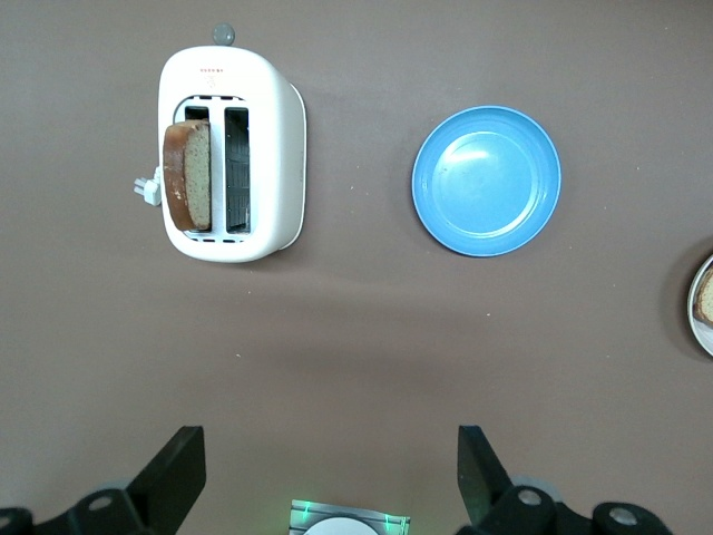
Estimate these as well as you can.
How big is the sideways gap from the hand to the slice at (186, 139), and which way? Answer: That's 14.8 cm to the left.
Along the approach axis only, how far from the fingertips to the slice at (186, 139)? Answer: 24.0 cm from the fingertips.
In the gripper's frame of reference, is the slice at (186, 139) up or down from the jaws' axis, and how much? Answer: Moving 16.2 cm up aligns it.
